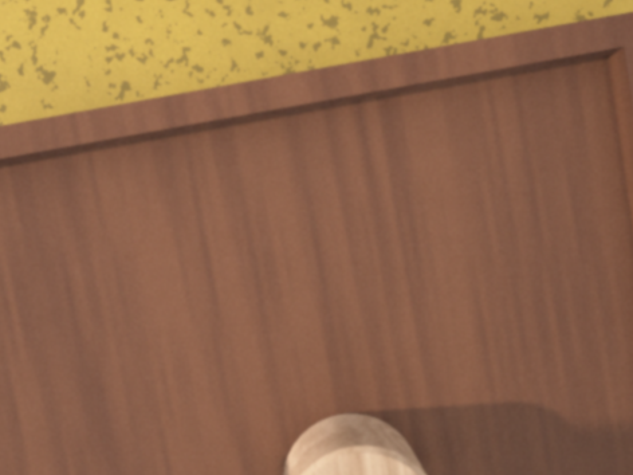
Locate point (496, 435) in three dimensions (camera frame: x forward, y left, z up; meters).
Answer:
(0.157, -0.043, -0.048)

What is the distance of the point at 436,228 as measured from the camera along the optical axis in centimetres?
15.5

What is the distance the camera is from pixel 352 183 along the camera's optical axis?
0.505 ft

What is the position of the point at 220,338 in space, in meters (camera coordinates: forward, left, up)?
(0.153, 0.023, -0.024)

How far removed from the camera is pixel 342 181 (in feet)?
0.505

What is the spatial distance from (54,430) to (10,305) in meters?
0.032

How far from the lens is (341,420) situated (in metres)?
0.149

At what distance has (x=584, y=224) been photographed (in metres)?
0.157

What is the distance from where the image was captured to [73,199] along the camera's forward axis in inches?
5.92

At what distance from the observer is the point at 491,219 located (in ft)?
0.511

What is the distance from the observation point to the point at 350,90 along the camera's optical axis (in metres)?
0.146

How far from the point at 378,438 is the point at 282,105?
0.075 m
